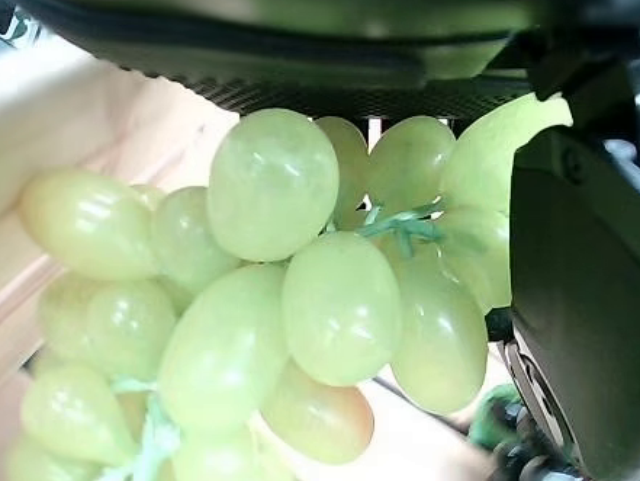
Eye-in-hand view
Depth-wise, the point at (x=63, y=82) or the point at (x=144, y=122): which comes first?
The point at (x=63, y=82)
So is the point at (x=256, y=385) further from the camera than 0.1 metres, would you say? (yes/no)
No
Which sits closer to the camera, the point at (x=558, y=372) or the point at (x=32, y=199), in this frame?
The point at (x=558, y=372)
Is the separation between the point at (x=32, y=208) and the camera under 0.19 metres? (yes/no)
Yes
